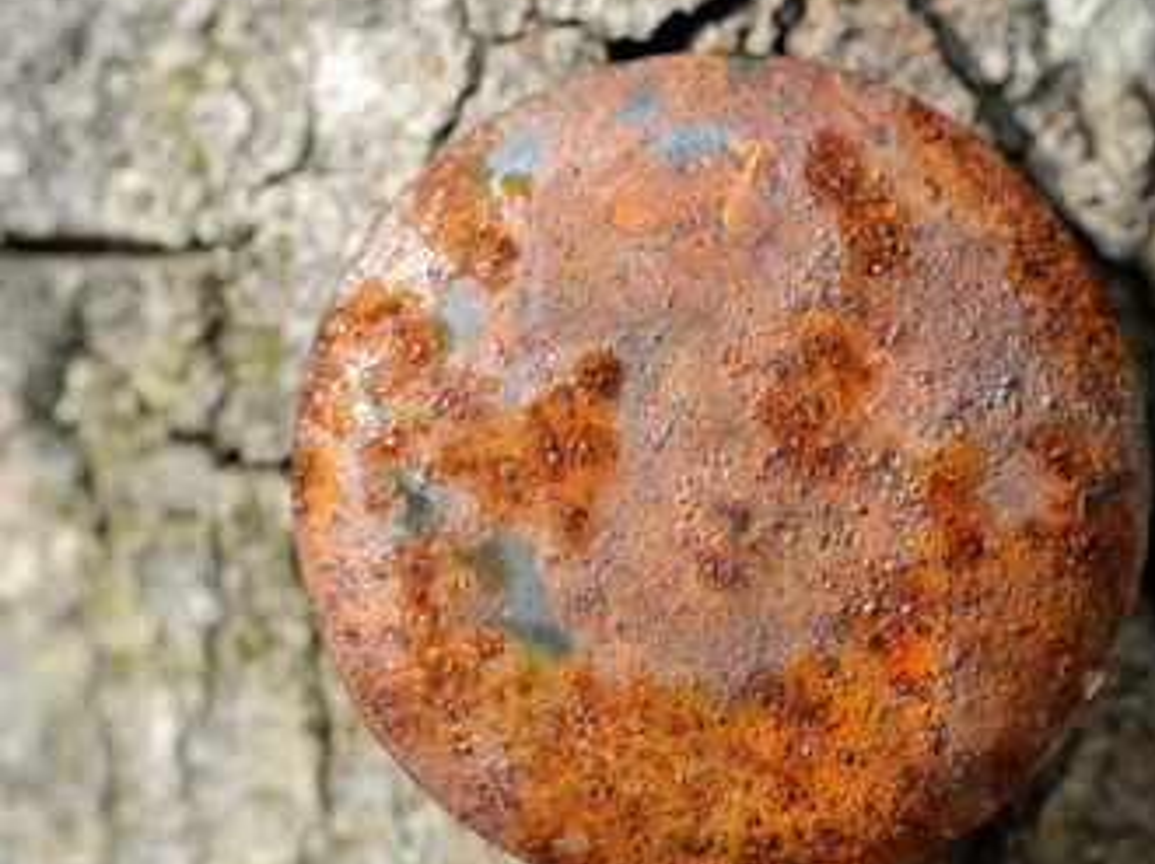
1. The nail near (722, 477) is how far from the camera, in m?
0.081 meters.
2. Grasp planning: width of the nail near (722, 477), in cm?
2.2 centimeters.
